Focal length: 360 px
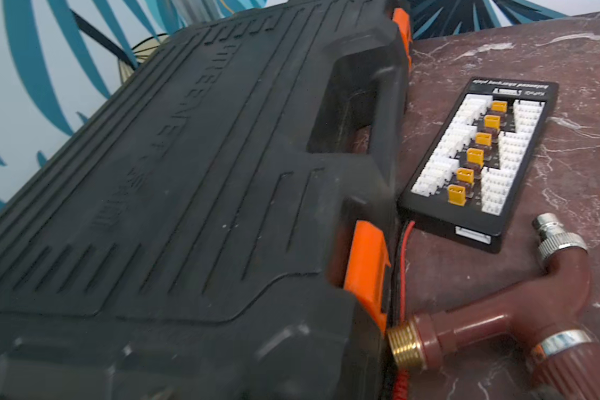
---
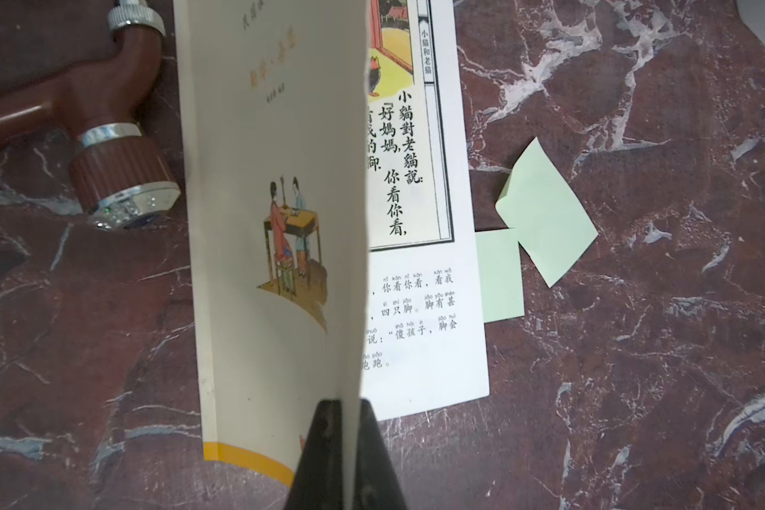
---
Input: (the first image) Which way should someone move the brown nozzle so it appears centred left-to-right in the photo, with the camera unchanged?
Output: left
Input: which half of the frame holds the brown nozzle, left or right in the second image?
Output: left
